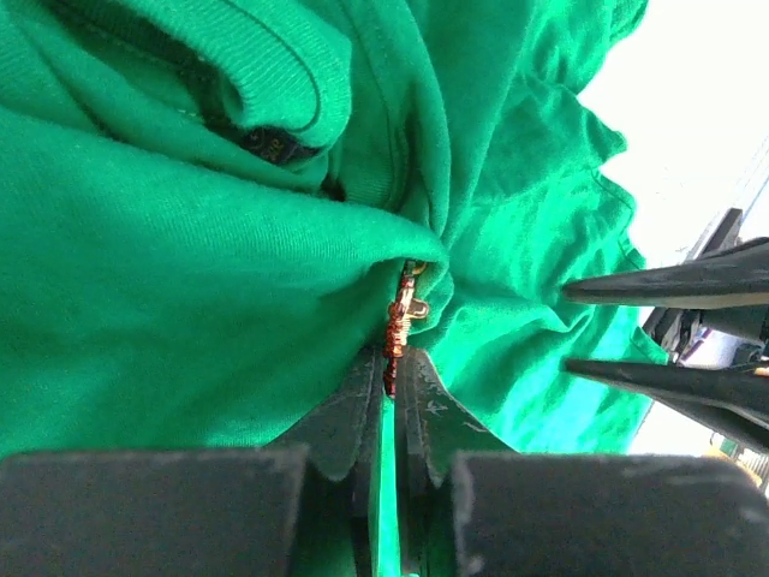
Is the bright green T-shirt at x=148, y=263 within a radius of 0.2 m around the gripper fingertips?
Yes
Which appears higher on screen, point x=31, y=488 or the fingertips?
The fingertips
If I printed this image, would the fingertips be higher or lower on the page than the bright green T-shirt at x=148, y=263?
Lower
